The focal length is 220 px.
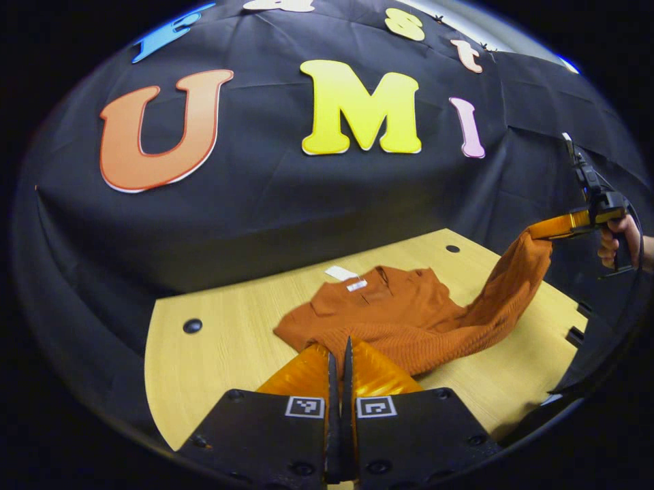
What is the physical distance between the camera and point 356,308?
462 millimetres

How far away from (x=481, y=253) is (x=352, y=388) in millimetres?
826

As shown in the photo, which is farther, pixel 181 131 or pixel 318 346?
pixel 181 131

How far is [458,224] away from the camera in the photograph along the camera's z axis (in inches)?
32.21

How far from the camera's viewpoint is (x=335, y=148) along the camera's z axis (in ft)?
1.55

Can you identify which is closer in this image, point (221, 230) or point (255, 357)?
point (255, 357)

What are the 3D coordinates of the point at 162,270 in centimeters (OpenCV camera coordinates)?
(-45.4, 7.5, 47.0)

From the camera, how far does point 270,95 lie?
363 mm

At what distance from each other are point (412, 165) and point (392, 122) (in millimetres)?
157

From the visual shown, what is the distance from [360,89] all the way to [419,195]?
413 millimetres

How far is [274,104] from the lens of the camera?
0.38 m

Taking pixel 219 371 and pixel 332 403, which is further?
pixel 219 371

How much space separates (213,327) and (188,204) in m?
0.32

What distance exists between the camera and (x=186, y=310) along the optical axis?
1.535 ft

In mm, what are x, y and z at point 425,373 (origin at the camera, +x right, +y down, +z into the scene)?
(166, 254, 286)

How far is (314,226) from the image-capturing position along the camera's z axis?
564 mm

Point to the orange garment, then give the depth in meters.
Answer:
(398, 313), 0.434 meters

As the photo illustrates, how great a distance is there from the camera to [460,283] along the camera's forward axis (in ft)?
1.75
